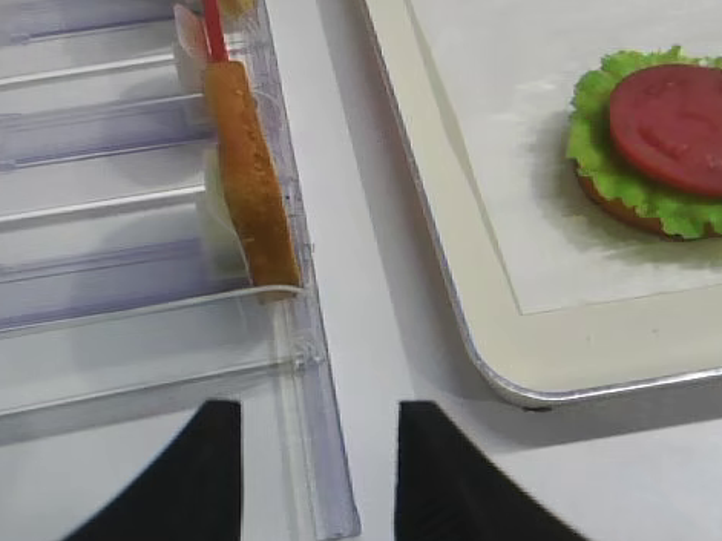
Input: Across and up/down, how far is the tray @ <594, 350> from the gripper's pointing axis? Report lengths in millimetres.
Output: Shift 116 millimetres right and 71 millimetres down.
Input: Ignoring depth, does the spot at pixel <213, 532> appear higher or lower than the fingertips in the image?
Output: The spot at pixel <213, 532> is lower in the image.
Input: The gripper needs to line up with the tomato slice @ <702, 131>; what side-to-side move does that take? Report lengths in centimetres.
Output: Approximately 17.6 centimetres right.
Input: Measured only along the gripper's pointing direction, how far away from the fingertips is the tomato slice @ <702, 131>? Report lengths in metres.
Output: 0.240 metres from the fingertips.
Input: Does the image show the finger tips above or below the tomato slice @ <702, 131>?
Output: In the image, the finger tips are below the tomato slice @ <702, 131>.
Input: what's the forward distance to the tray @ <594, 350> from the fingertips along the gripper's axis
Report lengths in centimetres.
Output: Still 17.8 centimetres.
